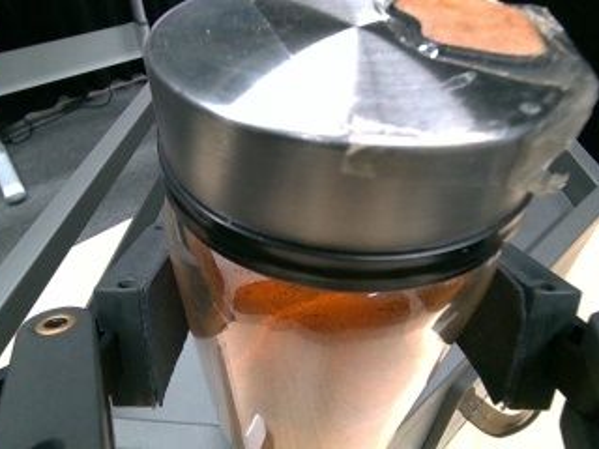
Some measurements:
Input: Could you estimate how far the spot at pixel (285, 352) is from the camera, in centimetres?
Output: 6.6 cm.
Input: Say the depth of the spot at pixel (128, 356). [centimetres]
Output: 7.1 cm.
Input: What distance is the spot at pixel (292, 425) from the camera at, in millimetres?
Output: 82 mm.
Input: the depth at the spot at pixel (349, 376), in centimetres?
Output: 6.9 cm.
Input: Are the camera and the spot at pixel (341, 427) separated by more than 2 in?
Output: Yes.
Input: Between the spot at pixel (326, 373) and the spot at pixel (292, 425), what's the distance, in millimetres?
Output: 21 mm.
